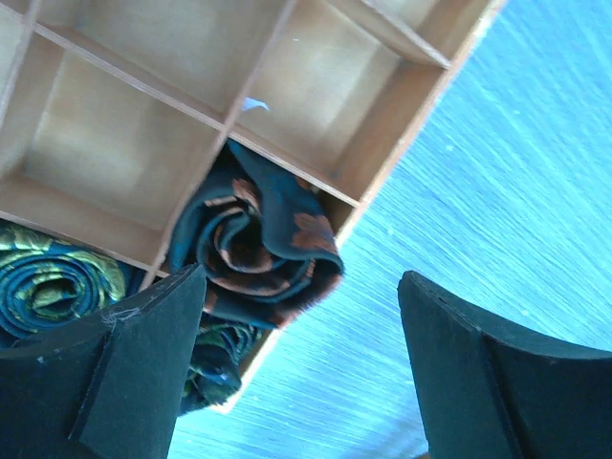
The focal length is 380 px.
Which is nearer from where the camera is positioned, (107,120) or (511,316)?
(107,120)

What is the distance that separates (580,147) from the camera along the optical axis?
0.289m

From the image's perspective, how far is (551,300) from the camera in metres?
0.361

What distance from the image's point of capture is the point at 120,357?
3.16 inches

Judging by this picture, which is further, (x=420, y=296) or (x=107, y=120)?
(x=107, y=120)

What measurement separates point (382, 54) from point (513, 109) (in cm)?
11.1

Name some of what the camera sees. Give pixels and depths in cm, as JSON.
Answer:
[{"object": "orange wooden compartment tray", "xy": [398, 133], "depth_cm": 20.4}]

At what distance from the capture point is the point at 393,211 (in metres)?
0.275

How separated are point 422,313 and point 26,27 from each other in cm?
17.9

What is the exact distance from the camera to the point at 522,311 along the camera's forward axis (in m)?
0.359

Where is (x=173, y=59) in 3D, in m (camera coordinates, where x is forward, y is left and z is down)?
(0.196, 0.070, -0.090)

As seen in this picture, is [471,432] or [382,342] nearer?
[471,432]

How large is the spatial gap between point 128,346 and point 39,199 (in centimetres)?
15.3

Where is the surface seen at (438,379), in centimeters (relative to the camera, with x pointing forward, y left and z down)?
(10.5, -3.7, 4.2)

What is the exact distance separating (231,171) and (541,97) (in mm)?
228

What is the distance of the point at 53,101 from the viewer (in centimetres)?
19.3

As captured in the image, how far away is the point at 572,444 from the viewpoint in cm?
5.8

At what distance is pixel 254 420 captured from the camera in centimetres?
34.0
